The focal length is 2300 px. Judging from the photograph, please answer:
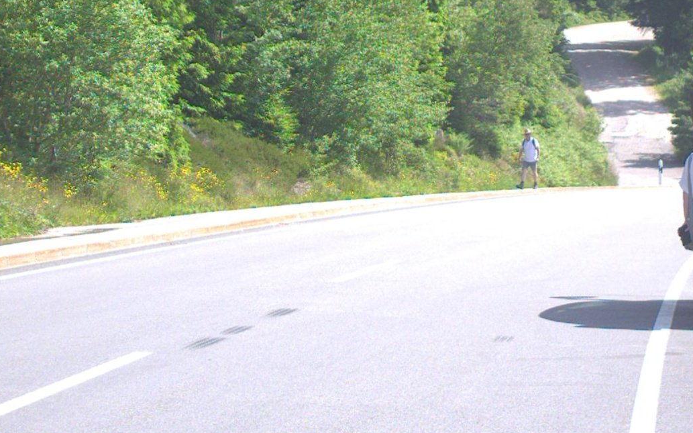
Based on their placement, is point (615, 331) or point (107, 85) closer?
point (615, 331)

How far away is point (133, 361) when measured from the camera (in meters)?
15.0

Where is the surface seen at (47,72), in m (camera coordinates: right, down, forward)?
(-4.95, -2.36, 38.00)

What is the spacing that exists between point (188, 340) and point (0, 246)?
11.3 meters

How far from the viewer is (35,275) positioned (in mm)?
23839

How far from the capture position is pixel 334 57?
57198 mm

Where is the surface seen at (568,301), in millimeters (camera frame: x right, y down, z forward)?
(2044, 770, 21174)

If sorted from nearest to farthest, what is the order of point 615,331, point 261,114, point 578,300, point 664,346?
point 664,346 < point 615,331 < point 578,300 < point 261,114

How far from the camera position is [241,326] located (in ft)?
58.4

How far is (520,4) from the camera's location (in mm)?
78494

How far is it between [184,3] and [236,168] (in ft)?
14.8

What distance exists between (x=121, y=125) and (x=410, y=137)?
80.1 ft

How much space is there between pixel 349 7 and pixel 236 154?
888cm

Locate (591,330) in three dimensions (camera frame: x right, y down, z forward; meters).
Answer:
(1.91, 0.88, 17.99)

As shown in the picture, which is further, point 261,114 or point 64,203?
point 261,114

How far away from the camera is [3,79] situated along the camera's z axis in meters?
39.7

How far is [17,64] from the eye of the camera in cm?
3827

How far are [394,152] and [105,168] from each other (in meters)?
23.5

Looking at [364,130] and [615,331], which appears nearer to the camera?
[615,331]

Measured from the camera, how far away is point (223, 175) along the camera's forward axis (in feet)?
158

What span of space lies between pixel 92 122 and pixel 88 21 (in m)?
1.67

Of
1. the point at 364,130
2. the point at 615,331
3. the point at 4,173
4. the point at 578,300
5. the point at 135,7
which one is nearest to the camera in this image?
the point at 615,331

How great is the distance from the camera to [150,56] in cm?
3892
